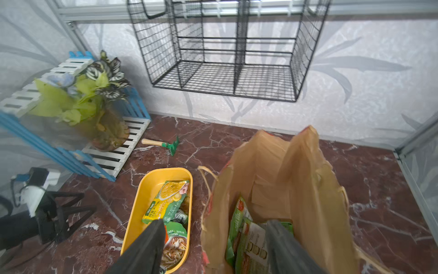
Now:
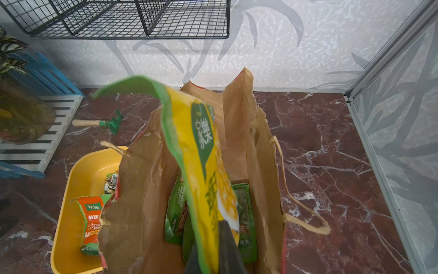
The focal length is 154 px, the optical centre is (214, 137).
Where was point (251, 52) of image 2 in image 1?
[299, 103]
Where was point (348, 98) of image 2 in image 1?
[399, 156]
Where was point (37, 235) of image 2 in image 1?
[105, 229]
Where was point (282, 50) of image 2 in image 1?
[329, 104]
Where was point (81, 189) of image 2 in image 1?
[145, 198]
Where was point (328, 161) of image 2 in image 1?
[378, 218]
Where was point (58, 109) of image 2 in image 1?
[131, 128]
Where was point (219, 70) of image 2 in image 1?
[266, 113]
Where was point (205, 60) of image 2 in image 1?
[255, 104]
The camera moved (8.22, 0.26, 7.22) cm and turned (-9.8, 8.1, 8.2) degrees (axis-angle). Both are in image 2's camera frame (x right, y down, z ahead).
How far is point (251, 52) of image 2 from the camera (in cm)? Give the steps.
In image 1: (299, 103)
Lens distortion: small, but non-square pixels can throw off triangulation
Depth by eye ≈ 48.2 cm
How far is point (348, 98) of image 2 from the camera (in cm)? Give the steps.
In image 1: (399, 156)
Lens distortion: small
With the camera's turn undone = (399, 156) rotated by (9.8, -8.1, -8.2) degrees = (353, 107)
Parallax in y = 107 - 98 = 9 px, too small to triangulate
Depth by eye ≈ 54.6 cm
